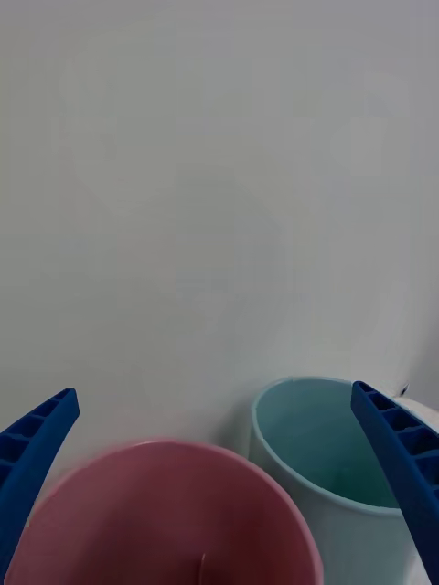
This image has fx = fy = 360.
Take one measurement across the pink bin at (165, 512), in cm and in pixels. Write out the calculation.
Real span ≈ 16.0 cm
Opposite edges: (35, 512), (299, 512)
Span in pixels = 299 − 35 = 264 px
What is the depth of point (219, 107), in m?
0.229
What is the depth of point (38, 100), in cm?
16.4
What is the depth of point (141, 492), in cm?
26.7
